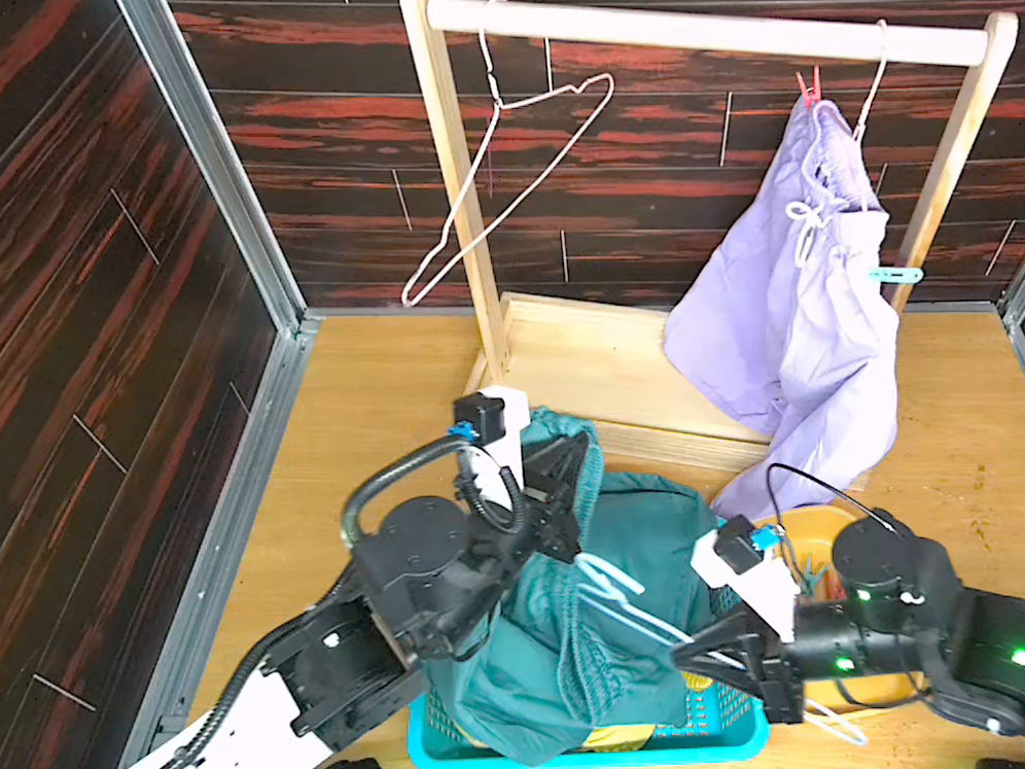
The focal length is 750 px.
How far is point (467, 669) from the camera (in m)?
0.632
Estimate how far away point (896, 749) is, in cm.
81.4
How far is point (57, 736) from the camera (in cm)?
75.2
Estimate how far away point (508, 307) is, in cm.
116.7
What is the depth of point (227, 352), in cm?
106.6
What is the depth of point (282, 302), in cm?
122.0
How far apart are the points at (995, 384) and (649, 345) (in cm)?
52.2
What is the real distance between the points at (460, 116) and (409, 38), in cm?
11.6
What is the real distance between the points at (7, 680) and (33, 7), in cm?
63.3
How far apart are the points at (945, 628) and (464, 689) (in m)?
0.380
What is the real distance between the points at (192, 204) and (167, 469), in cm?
34.8
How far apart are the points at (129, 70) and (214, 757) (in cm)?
78.2
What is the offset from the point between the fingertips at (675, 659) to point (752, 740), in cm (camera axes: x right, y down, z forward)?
8.2, 11.6, 10.3
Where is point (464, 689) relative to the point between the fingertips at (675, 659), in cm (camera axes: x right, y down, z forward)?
-17.5, 2.8, 0.8
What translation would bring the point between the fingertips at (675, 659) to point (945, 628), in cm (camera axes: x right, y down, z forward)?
16.9, -6.5, -12.3
